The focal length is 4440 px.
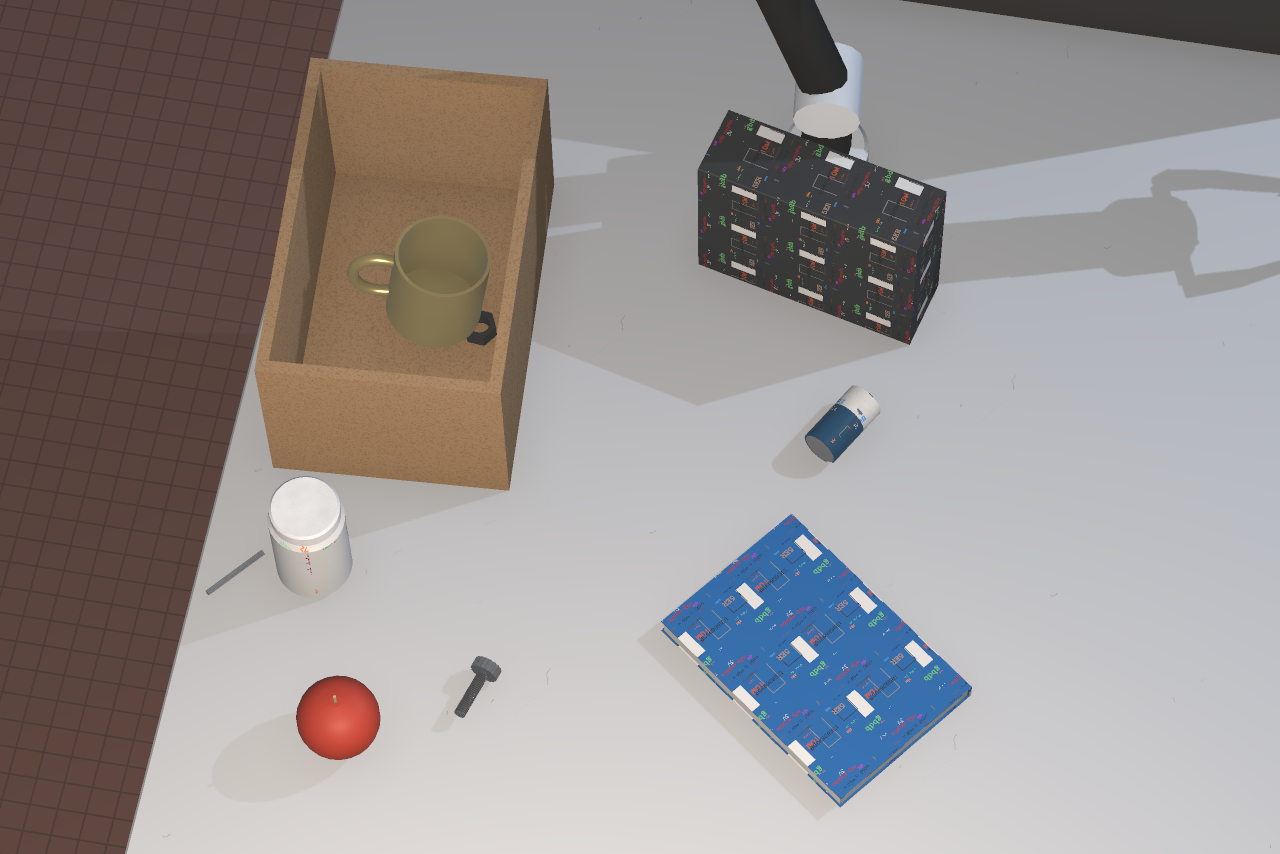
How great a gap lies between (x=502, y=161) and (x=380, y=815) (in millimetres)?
595

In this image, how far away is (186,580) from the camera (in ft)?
14.975

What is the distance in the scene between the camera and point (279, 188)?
15.692ft

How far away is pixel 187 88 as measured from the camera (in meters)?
4.844

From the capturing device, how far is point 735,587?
3.643 meters

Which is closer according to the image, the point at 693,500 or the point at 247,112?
the point at 693,500

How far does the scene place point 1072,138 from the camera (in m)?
3.860

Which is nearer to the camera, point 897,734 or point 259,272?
point 897,734

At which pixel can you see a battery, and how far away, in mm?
[842,424], 3695 mm

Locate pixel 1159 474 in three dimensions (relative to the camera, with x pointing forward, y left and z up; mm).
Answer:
(3705, -434, -40)

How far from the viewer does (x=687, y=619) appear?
11.909 feet

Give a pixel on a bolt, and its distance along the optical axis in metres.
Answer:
(482, 675), 3.611 metres

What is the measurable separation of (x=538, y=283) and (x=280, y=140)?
1.083m

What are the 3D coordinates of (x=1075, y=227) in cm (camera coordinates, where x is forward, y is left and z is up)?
(381.8, -37.5, 17.2)

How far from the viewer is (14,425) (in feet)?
15.263

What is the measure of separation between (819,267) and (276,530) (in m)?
0.514

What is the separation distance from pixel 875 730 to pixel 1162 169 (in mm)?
598

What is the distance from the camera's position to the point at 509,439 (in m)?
3.666
